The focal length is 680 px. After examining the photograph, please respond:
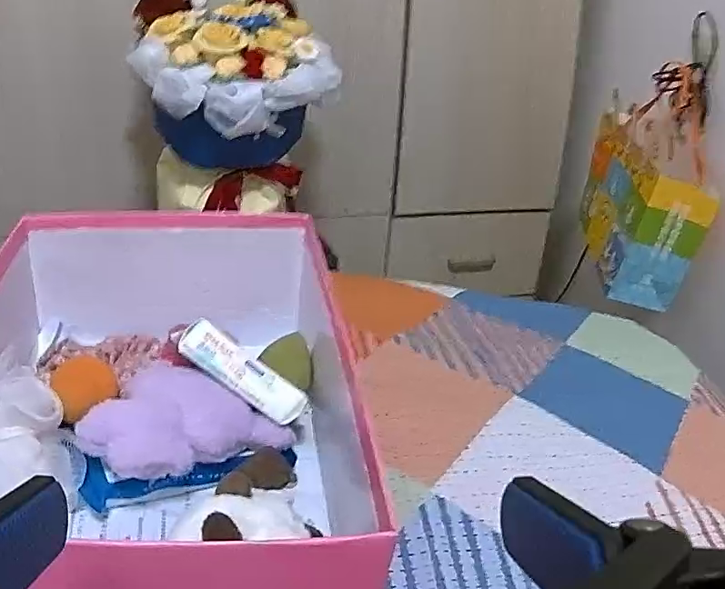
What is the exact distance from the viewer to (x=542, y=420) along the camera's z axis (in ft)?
1.53

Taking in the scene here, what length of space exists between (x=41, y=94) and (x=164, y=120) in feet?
0.91

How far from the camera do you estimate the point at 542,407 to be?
1.581 ft

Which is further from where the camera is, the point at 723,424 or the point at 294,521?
the point at 723,424

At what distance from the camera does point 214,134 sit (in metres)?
0.79

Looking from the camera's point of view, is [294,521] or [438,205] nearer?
[294,521]

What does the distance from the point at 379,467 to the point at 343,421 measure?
70 mm

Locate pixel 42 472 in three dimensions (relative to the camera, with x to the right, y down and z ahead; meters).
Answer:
(-0.167, 0.093, 0.320)

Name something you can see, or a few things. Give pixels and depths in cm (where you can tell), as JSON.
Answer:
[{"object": "flower bouquet", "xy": [238, 74], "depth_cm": 75.5}, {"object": "blue packet", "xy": [161, 487]}, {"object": "brown-and-white plush", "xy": [247, 505], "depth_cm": 28.3}, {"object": "white tube", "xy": [243, 369], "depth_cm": 37.7}, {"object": "orange ball", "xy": [84, 383], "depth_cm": 35.0}, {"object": "patchwork-covered table", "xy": [589, 419], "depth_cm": 47.6}]

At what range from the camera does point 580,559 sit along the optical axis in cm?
10.1

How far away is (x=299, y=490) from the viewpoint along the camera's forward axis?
379mm

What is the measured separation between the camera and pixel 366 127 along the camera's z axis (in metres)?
1.12

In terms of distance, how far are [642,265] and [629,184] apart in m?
0.12

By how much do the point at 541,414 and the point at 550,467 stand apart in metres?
0.05

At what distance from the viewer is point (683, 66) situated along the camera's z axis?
854 millimetres

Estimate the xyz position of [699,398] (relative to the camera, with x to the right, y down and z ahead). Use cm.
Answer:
(29.2, 8.5, 52.6)

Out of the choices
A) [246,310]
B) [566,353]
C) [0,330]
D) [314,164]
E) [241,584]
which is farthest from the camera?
[314,164]

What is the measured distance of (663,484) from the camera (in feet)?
1.39
